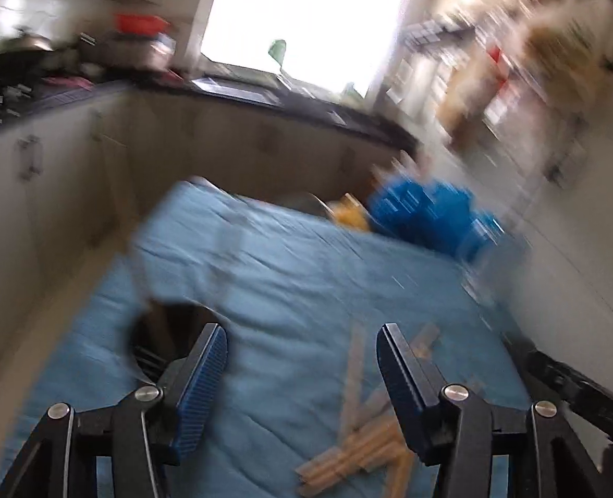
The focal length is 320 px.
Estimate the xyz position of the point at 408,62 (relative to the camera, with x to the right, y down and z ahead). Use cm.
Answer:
(59.2, -107.0, 155.1)

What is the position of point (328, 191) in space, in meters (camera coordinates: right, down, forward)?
(0.107, -0.286, 1.570)

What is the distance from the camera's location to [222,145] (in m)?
1.439

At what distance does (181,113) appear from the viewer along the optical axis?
1341 millimetres

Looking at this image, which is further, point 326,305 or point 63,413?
point 326,305

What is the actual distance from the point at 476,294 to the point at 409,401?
23.32 inches

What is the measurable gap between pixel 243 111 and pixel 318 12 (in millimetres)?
959

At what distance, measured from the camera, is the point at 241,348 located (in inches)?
12.63

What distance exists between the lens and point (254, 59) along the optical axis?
5.842 feet

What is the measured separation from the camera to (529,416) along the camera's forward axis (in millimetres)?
58

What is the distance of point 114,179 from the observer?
1375 mm

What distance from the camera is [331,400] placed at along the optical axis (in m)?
0.299

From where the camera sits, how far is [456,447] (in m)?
0.054

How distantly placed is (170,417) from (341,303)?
0.378m

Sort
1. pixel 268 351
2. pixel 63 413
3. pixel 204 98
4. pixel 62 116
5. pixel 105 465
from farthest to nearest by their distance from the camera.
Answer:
pixel 204 98 → pixel 62 116 → pixel 268 351 → pixel 105 465 → pixel 63 413

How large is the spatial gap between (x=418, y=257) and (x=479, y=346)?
240 millimetres

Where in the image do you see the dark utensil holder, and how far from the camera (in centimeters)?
(165,342), 20.3 centimeters

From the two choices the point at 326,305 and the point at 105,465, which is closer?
the point at 105,465
